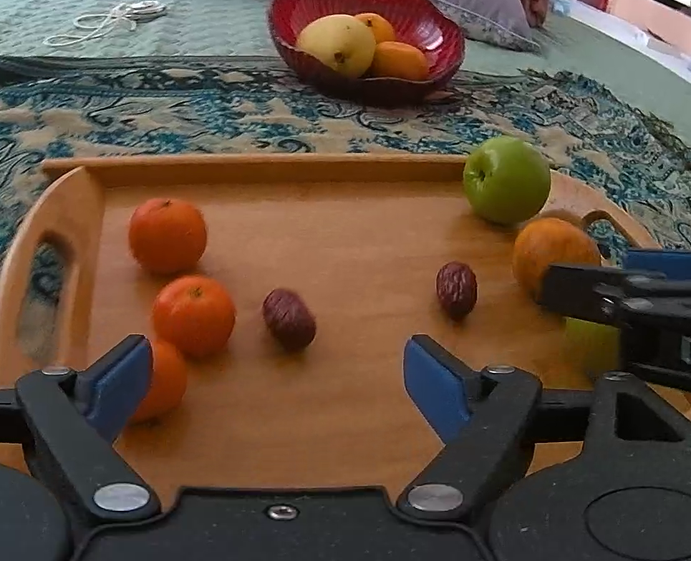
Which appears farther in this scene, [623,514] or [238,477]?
[238,477]

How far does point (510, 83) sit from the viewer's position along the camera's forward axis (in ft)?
2.075

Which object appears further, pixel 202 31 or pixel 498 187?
pixel 202 31

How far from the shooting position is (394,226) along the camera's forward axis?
324 millimetres

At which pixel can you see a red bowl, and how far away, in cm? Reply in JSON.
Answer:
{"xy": [367, 38], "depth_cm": 48.3}

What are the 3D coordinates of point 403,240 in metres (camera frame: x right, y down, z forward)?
(0.034, -0.024, 0.315)

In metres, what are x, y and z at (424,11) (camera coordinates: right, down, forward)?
(0.099, -0.311, 0.564)

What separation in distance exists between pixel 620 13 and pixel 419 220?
5.421 feet

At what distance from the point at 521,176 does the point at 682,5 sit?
140.7 centimetres

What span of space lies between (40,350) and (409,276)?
191 mm

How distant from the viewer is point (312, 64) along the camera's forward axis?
476mm

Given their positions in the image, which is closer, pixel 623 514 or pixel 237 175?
pixel 623 514

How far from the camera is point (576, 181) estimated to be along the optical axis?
1.173ft

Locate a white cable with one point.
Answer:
(113,17)

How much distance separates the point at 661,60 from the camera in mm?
1023

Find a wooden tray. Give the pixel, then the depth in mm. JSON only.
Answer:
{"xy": [285, 171], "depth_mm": 337}

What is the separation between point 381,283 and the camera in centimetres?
28.4

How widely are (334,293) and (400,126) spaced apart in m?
0.249

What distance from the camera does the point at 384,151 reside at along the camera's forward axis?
41.5cm

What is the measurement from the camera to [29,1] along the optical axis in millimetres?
716
